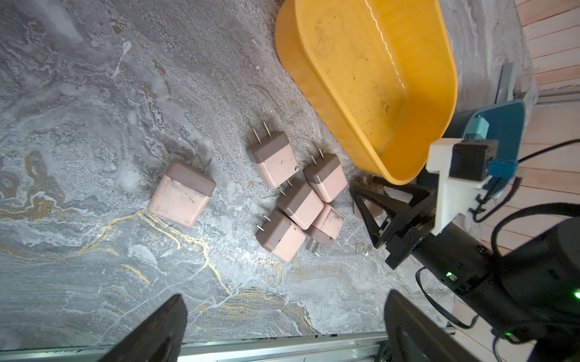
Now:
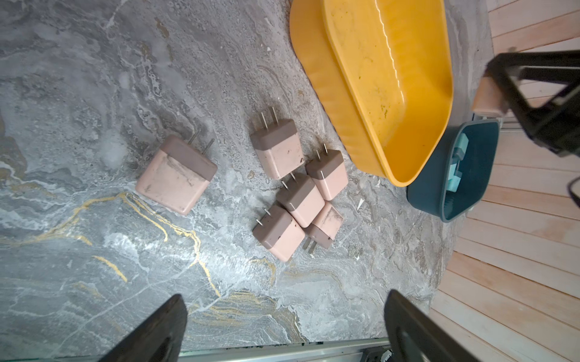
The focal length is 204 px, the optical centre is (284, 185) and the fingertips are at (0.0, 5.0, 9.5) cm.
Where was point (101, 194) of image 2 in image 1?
[122, 214]
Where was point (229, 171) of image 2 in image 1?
[229, 183]
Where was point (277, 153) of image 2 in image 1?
[270, 165]
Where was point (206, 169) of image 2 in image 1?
[205, 186]
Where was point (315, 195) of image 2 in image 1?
[313, 199]
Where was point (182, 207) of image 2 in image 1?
[188, 221]
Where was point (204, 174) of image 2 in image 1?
[204, 191]
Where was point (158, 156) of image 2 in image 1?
[163, 179]
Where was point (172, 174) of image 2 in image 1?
[176, 194]
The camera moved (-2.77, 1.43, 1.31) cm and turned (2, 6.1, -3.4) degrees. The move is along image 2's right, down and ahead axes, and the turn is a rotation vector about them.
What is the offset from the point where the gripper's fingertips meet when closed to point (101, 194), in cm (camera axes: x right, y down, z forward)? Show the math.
Match in image 1: (122, 214)
Lens distortion: small
Without the rotation = (122, 214) rotated by (-2, -6.1, 3.4) degrees = (80, 213)
Disparity in x = 80 − 101 = -21 px
Pixels from centre = 80 − 284 = -204 px
Depth = (focal length × move right − pixels from centre × move ahead) / disparity = (204 × (-2.77) − (-204) × 1.31) / (-21) = (-565.08 − (-267.24)) / (-21) = -297.84 / (-21) = 14.2 cm
Right of the camera = (x − centre x) × depth / focal length = (101 − 284) × 14.2 / 204 = -12.7 cm
Down from the camera = (y − centre y) × depth / focal length = (194 − 185) × 14.2 / 204 = 0.6 cm
Offset = (right, down, depth) − fingertips = (-12.7, 0.6, 14.2) − (0.0, 5.0, 9.5) = (-12.7, -4.4, 4.7) cm
Is that point where the fingertips would close? no
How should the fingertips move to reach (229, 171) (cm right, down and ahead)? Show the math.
Match in image 1: (229, 183)
Lens distortion: small
Without the rotation = (229, 183) rotated by (-2, -6.1, 3.4) degrees = (205, 186)
Disparity in x = 205 − 229 = -24 px
Pixels from centre = 205 − 284 = -79 px
Depth = (focal length × move right − pixels from centre × move ahead) / disparity = (204 × (-2.77) − (-79) × 1.31) / (-24) = (-565.08 − (-103.49)) / (-24) = -461.59 / (-24) = 19.2 cm
Right of the camera = (x − centre x) × depth / focal length = (229 − 284) × 19.2 / 204 = -5.2 cm
Down from the camera = (y − centre y) × depth / focal length = (171 − 185) × 19.2 / 204 = -1.3 cm
Offset = (right, down, depth) − fingertips = (-5.2, -1.3, 19.2) − (0.0, 5.0, 9.5) = (-5.2, -6.3, 9.7) cm
Is that point where the fingertips would close? no
